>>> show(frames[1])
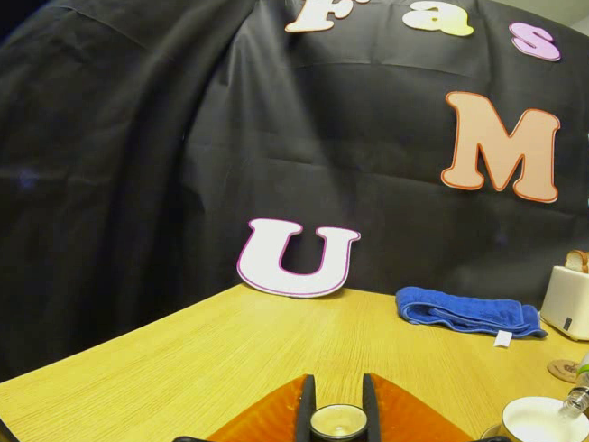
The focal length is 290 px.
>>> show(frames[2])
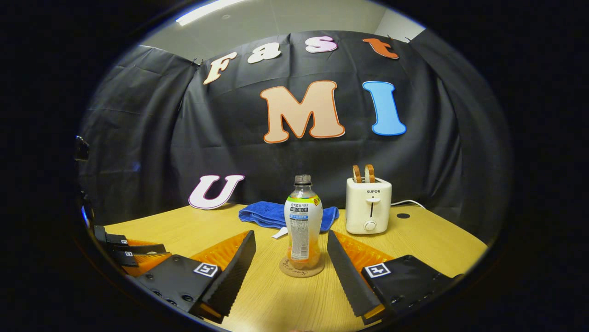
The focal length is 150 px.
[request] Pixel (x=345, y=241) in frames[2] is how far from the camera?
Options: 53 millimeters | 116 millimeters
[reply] 116 millimeters
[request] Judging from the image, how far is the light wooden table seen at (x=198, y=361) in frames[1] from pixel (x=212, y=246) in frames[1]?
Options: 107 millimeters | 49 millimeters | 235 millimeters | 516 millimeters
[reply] 516 millimeters
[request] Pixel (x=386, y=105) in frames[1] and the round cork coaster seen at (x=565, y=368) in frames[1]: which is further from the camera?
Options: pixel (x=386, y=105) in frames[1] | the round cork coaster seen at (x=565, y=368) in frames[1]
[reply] pixel (x=386, y=105) in frames[1]
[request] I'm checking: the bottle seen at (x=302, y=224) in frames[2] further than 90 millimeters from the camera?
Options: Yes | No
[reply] Yes
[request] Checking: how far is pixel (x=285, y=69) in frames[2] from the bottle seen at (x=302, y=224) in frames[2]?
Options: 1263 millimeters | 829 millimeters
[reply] 829 millimeters
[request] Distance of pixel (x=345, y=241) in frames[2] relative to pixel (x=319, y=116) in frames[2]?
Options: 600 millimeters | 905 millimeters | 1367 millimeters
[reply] 600 millimeters
